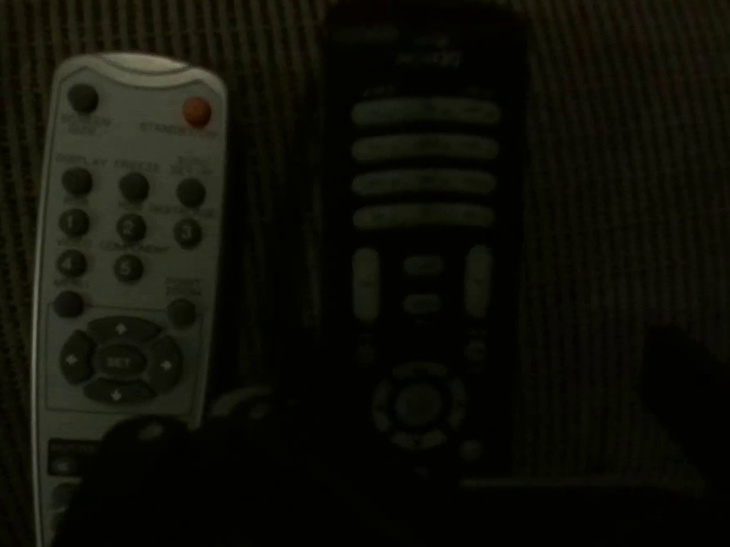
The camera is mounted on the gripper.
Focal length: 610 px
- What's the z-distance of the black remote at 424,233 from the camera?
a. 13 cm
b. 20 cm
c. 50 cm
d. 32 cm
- a.
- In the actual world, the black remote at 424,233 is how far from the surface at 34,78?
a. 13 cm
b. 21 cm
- a.
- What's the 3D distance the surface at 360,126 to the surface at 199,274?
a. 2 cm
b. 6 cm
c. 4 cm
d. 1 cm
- b.
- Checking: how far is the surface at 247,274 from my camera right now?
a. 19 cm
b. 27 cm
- a.
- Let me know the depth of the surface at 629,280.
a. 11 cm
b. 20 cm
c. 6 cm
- b.
